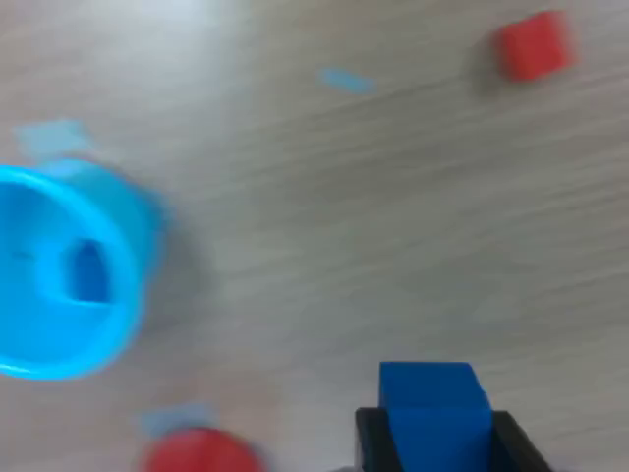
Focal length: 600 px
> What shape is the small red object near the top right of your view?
A cube
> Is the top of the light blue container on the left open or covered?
Open
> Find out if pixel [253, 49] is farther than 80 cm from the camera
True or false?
False.
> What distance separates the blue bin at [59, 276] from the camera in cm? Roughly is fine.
The blue bin at [59, 276] has a depth from the camera of 34 cm.
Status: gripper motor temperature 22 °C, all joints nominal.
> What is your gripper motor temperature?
22 °C
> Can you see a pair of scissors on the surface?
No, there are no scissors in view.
